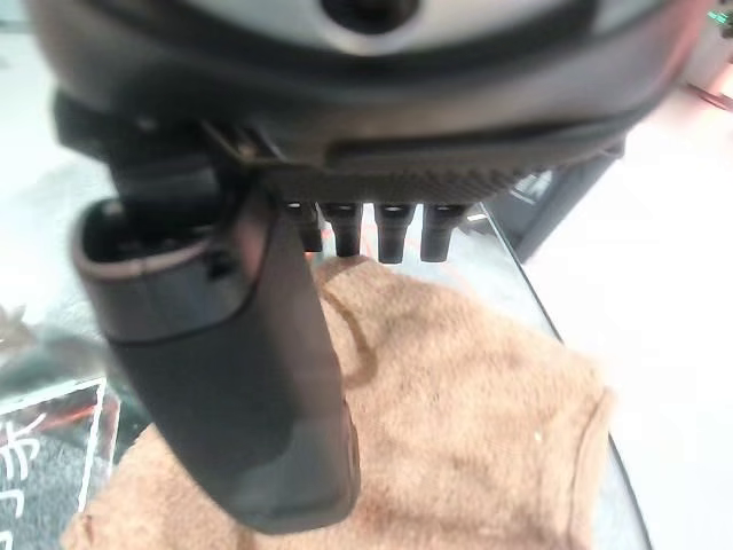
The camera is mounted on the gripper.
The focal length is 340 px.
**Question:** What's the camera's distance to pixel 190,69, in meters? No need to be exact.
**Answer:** Roughly 0.05 m from the viewpoint.

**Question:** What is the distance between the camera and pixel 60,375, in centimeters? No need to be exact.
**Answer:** Maybe 17 cm.

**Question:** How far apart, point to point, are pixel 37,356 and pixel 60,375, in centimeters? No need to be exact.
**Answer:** Roughly 2 cm.

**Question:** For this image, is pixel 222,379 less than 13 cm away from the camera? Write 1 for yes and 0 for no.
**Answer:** 1

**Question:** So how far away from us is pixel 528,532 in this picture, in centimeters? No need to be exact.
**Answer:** Its depth is about 14 cm.

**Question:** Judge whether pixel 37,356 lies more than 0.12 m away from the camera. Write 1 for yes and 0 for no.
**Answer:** 1

